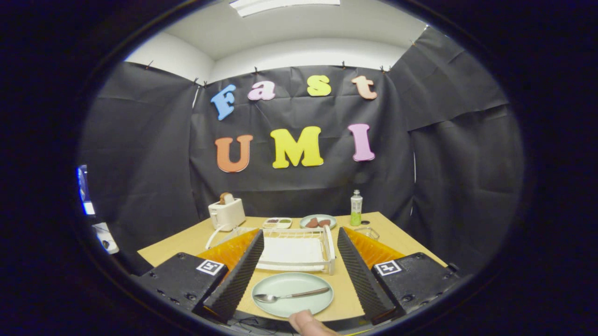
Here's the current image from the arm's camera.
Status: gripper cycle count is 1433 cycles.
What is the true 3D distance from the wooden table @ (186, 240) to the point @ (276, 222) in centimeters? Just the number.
52.0
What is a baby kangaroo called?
A joey
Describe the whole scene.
A wide fisheye view shows a table with a toaster, a bottle, plates and a basket on it, with the two gripper jaws in front. Behind the table hang black curtains with big colorful letters on them. A light shines on the ceiling above.
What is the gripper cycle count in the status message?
The gripper cycle count is 1433 cycles.
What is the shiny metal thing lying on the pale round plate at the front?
It is a piece of cutlery that looks like a spoon.
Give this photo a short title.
Gripper at a Tabletop Setup
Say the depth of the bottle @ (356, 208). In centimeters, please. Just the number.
71.0
